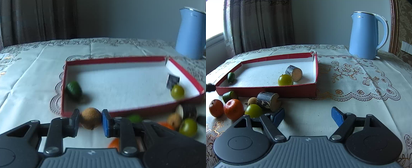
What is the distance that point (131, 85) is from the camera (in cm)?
30.5

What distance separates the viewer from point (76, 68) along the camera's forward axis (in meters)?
0.341

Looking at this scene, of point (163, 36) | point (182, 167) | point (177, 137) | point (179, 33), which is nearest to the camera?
point (182, 167)

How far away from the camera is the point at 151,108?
0.206m

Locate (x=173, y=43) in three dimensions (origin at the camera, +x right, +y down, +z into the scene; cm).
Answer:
(39.9, -22.1, 64.9)

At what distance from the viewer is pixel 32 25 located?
723mm

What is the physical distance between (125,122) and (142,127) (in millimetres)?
13

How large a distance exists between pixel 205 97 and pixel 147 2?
1.035 m

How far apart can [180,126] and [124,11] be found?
3.765 feet

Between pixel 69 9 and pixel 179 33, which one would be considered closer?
pixel 179 33

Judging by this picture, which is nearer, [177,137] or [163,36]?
[177,137]

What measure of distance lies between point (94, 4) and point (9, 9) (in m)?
0.805

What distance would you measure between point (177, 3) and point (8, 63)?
1.299m

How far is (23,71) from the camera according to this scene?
35.0 centimetres

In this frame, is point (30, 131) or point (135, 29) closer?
point (30, 131)

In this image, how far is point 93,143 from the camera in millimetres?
182

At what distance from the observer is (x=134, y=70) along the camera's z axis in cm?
36.3

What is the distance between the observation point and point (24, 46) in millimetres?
548

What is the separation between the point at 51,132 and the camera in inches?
3.02

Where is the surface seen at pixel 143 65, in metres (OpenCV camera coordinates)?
(0.121, -0.054, 0.379)

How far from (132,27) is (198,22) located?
0.769 m

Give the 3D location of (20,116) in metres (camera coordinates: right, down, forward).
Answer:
(-0.153, 0.062, 0.210)

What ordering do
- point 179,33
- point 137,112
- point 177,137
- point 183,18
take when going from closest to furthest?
point 177,137 → point 137,112 → point 183,18 → point 179,33
